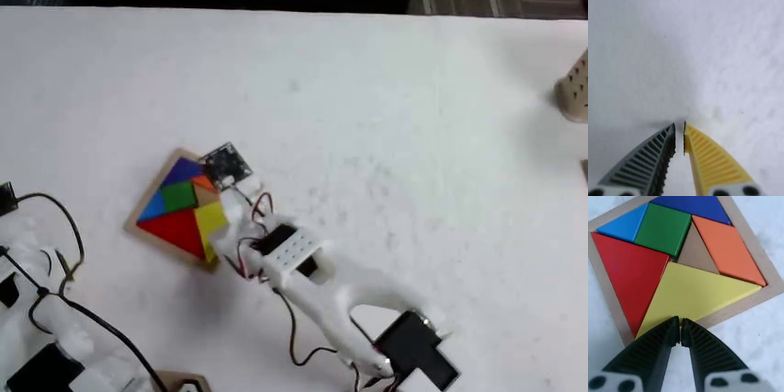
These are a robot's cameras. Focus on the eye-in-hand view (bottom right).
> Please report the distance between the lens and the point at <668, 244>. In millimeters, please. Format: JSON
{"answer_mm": 144}
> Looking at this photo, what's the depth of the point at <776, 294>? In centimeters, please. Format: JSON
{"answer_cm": 13.5}
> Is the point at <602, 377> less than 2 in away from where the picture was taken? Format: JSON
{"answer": false}
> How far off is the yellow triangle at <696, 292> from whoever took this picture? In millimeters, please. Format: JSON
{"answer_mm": 138}
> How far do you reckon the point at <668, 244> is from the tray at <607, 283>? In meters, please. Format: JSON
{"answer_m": 0.058}
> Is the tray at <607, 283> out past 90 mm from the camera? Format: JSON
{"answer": true}
